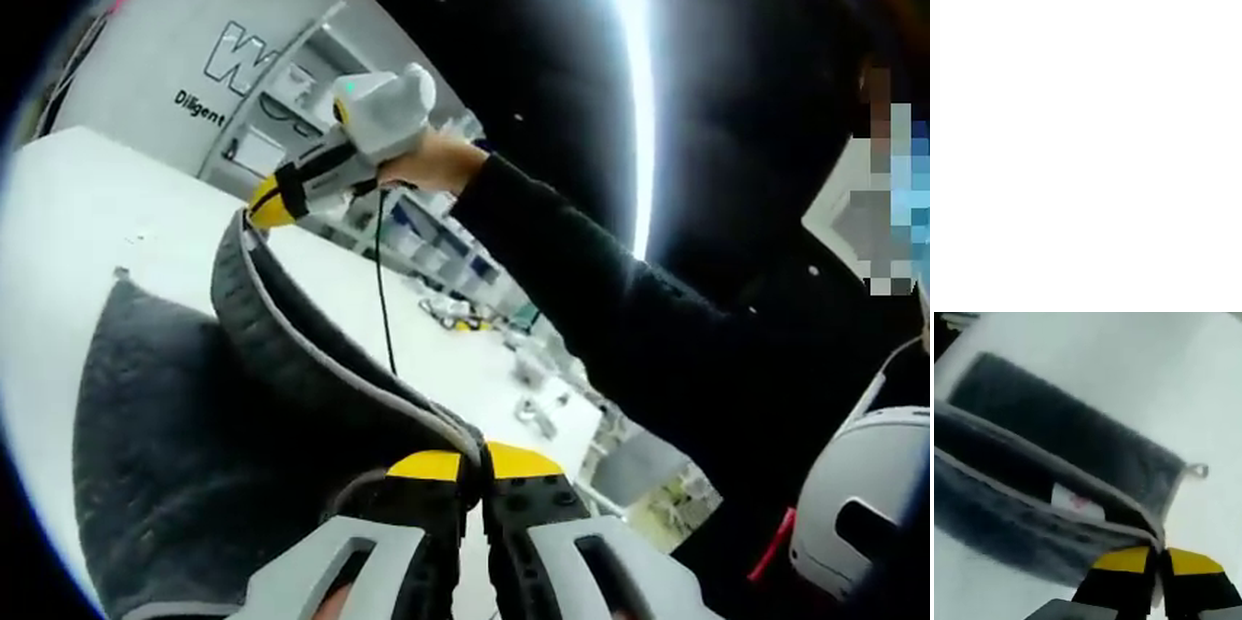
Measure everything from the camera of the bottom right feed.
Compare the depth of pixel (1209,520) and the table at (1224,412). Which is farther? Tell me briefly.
Probably the table at (1224,412).
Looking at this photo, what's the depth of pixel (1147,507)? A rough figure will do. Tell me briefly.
Estimated at 25 cm.
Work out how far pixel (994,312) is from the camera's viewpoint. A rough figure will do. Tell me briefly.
About 32 cm from the camera.
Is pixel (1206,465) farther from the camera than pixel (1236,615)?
Yes
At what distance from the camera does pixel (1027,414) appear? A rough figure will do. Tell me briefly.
Approximately 27 cm.
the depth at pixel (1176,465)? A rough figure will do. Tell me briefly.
Approximately 27 cm.
